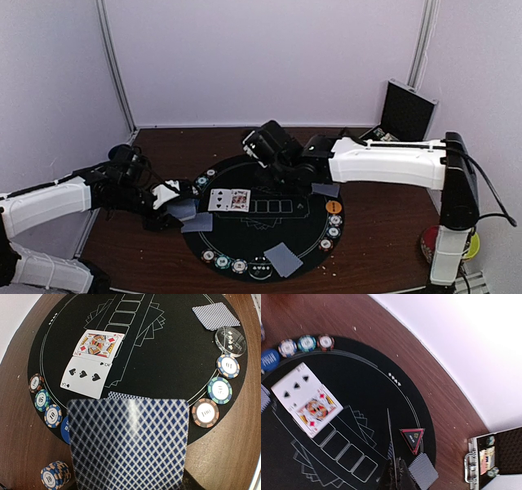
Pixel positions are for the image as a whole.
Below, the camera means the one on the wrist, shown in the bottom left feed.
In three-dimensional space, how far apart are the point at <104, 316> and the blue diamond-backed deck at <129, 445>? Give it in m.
approx. 0.266 m
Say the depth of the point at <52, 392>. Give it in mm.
approx. 222 mm
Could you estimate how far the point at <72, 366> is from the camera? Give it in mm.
approx. 224 mm
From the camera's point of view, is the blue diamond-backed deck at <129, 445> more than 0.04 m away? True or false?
true
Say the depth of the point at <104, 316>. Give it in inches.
approx. 9.6 in
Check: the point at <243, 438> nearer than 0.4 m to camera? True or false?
true
